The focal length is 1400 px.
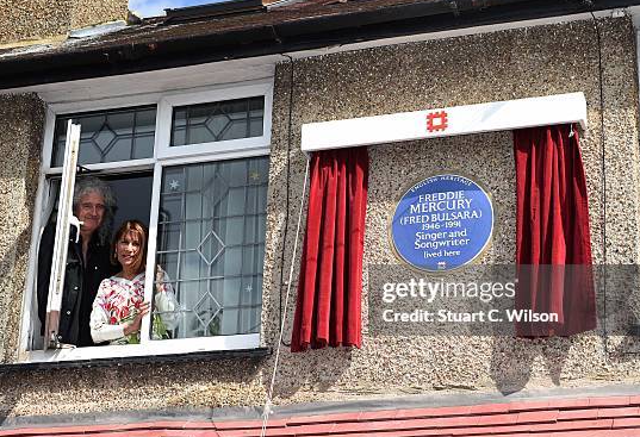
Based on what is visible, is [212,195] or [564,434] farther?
[212,195]

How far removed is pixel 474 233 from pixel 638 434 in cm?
189

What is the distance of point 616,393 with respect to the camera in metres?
8.63

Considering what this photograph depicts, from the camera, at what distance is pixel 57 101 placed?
11.2 m

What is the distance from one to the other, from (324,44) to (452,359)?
8.26ft

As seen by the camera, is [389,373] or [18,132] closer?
[389,373]

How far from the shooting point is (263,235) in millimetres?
10199

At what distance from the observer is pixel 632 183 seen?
913 cm

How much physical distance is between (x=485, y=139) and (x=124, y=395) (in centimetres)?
311

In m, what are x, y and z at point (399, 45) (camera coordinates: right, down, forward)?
(0.58, -1.25, 10.12)

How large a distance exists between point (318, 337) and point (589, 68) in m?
2.58

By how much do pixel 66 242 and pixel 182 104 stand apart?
157 centimetres

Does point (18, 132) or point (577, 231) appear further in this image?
point (18, 132)

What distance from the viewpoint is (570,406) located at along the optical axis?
8.58 meters

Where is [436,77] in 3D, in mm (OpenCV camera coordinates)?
(826, -995, 9924)

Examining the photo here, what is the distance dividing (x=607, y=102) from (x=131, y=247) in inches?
147

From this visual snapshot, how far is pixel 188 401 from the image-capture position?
31.8 ft

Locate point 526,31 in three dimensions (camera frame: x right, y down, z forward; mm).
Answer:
(1434, -1301, 9759)

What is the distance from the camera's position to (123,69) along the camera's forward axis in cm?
1064

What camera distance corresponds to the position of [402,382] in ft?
30.2

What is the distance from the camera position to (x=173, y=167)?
10.7m
